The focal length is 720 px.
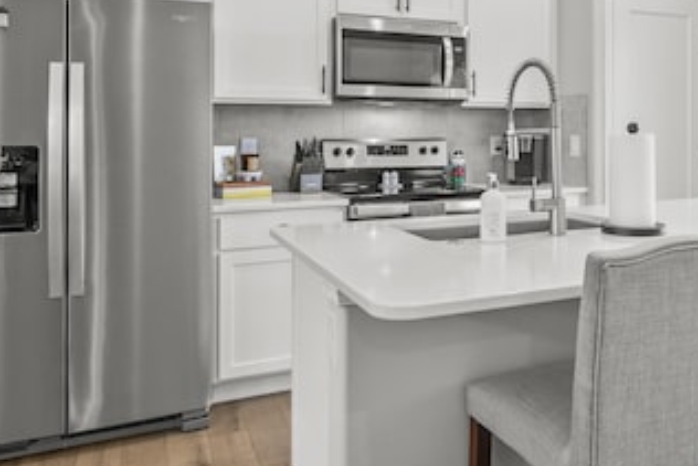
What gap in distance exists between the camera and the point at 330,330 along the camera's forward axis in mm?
1680

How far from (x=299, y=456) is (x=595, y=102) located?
267 cm

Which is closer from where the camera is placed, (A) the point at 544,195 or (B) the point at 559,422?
(B) the point at 559,422

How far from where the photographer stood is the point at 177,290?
3.06 metres

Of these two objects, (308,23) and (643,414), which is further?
(308,23)

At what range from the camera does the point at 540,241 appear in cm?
198

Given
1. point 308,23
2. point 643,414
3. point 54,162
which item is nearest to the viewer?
point 643,414

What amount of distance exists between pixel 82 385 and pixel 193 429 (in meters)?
0.47

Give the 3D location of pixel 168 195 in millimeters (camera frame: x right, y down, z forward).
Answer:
(-699, -154, 3032)

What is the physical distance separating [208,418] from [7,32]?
1689 mm

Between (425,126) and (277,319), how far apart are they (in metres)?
1.57

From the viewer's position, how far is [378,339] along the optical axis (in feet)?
5.35

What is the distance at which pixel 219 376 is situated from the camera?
11.2 feet

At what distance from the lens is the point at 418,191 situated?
3942mm

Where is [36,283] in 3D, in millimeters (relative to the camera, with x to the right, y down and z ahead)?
(-1130, 183, 2896)

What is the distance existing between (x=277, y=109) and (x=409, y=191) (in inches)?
33.6

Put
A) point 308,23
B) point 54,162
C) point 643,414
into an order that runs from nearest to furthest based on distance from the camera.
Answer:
1. point 643,414
2. point 54,162
3. point 308,23

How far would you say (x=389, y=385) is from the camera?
5.46 feet

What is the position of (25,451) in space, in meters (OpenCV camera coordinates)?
(-1.19, 0.82, 2.99)

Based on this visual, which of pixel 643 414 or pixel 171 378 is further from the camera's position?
pixel 171 378

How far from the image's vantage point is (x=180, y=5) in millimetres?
2977

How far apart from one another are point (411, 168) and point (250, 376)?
1.50 meters

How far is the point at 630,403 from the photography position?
1288 mm
